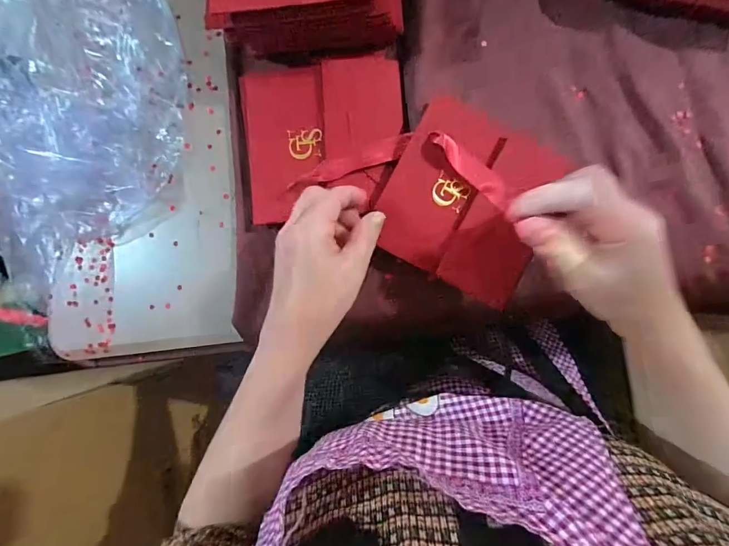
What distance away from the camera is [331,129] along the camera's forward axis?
34.6cm

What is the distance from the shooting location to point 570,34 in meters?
0.349

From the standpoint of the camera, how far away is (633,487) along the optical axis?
0.218m

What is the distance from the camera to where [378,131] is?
348 mm

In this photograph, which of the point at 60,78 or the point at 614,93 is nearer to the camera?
the point at 614,93

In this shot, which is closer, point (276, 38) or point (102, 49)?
point (276, 38)

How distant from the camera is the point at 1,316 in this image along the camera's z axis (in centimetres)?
65.3

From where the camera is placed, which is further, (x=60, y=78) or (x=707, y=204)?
(x=60, y=78)

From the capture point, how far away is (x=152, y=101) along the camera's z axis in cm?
38.2

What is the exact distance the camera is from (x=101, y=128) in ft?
1.206

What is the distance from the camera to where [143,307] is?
374 millimetres

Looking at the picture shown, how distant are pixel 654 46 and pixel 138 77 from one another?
1.575ft

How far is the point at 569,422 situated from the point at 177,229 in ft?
1.213

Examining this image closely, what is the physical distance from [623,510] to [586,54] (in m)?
0.354

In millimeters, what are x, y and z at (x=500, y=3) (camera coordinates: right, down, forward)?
(124, -246, 357)

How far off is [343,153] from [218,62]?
0.163 meters

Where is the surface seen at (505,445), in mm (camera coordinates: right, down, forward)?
(94, 116, 262)

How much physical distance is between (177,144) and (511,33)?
1.081 feet

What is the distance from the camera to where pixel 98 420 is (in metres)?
0.412

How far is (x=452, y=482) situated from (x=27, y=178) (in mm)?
432

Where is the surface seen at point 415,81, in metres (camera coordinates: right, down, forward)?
(0.047, -0.174, 0.354)
